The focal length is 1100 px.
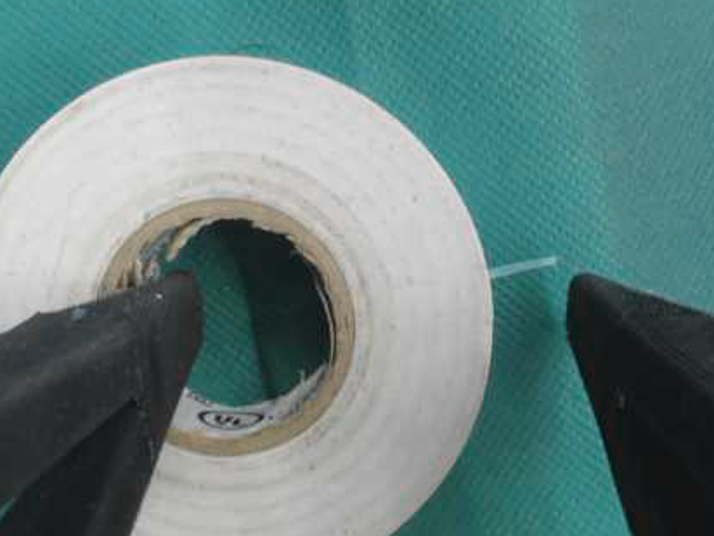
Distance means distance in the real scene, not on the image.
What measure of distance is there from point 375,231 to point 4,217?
54 mm

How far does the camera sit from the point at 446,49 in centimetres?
17.1

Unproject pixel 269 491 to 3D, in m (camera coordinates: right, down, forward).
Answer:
(-0.012, 0.031, 0.152)

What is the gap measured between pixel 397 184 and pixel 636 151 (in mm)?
48

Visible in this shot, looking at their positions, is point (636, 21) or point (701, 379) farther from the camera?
point (636, 21)

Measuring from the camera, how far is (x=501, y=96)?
172 millimetres

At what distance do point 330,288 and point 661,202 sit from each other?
0.061m

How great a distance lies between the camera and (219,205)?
0.148 metres

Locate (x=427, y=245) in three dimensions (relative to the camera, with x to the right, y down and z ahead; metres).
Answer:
(0.009, -0.003, 0.149)

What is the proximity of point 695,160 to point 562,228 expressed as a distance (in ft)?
0.080

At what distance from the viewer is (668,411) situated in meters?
0.116

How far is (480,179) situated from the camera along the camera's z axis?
174mm

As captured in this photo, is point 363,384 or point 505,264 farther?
point 505,264

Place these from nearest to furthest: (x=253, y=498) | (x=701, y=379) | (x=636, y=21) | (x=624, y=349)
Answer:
(x=701, y=379), (x=624, y=349), (x=253, y=498), (x=636, y=21)

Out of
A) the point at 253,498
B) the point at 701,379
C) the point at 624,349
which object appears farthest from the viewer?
the point at 253,498

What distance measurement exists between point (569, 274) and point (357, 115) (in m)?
0.049

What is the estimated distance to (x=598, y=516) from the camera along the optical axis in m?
0.182

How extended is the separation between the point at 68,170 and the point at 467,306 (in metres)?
0.057

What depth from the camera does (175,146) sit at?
0.148 m

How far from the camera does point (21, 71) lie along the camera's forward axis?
0.560 ft

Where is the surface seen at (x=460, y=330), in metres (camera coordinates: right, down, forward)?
(0.014, 0.008, 0.150)

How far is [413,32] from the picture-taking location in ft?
0.561

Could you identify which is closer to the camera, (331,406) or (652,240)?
(331,406)
